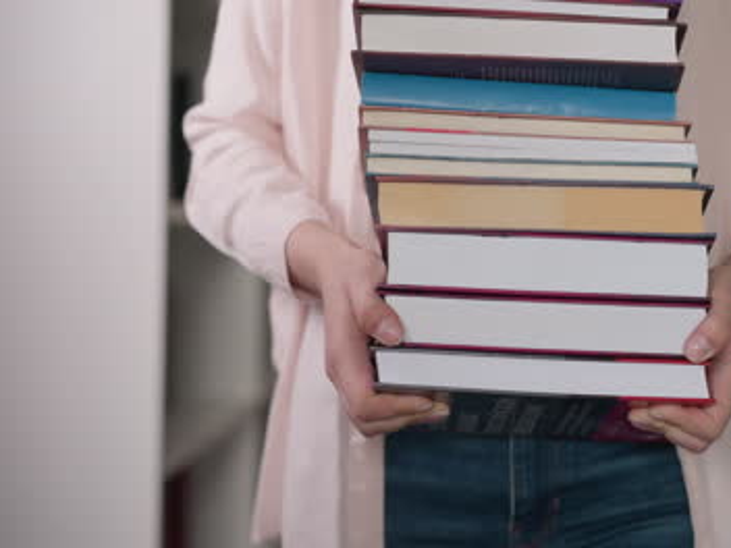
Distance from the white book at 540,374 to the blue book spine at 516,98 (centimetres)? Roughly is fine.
I get 20 centimetres.

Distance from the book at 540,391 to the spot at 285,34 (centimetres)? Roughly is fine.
I get 42 centimetres.

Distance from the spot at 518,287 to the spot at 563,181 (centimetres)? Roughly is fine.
I get 8 centimetres.

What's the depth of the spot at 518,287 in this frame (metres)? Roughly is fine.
About 1.00 metres.

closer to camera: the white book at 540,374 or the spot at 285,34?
Going with the white book at 540,374.

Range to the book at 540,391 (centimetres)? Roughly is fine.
Its depth is about 101 centimetres.

